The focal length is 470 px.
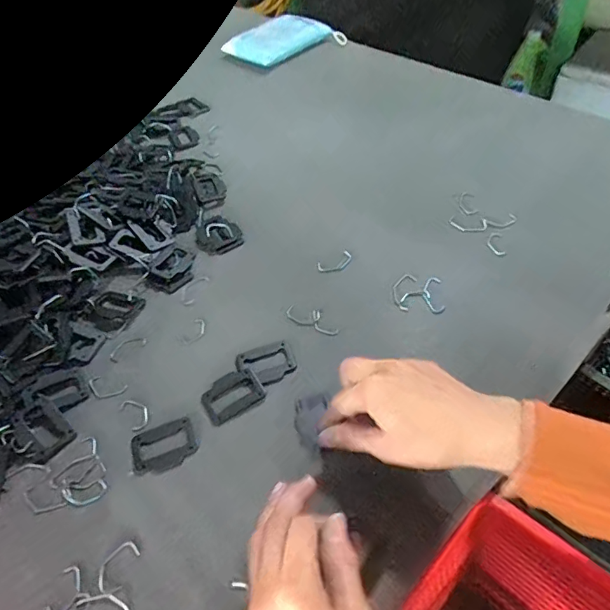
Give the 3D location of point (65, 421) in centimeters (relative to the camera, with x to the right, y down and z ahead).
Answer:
(-20.8, 10.1, 41.2)

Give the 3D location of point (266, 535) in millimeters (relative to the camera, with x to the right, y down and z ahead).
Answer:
(-23, 137, 281)

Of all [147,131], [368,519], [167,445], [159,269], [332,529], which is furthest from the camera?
[147,131]

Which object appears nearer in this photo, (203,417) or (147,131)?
(203,417)

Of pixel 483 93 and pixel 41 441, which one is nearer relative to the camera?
pixel 41 441

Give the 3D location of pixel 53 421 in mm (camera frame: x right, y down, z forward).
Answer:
(-217, 101, 410)

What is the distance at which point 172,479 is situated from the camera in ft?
1.23

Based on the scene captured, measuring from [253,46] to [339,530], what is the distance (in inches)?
31.79

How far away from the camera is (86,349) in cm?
45.9

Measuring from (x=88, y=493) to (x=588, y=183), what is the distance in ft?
2.31

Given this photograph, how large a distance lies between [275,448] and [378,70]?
0.69 m

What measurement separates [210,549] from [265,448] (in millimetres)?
81

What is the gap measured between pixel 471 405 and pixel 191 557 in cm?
22.3

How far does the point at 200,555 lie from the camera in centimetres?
33.7

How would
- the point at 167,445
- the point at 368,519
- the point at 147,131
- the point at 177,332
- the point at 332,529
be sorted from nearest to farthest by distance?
the point at 332,529 → the point at 368,519 → the point at 167,445 → the point at 177,332 → the point at 147,131

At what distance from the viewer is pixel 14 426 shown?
40.8 centimetres

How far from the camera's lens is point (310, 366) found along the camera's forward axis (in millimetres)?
428

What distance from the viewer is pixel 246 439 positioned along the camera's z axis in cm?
39.0

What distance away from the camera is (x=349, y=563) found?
0.26m

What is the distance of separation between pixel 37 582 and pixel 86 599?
0.04 metres

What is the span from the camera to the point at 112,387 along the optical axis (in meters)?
0.43

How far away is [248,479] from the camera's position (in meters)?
0.37

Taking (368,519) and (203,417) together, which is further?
(203,417)
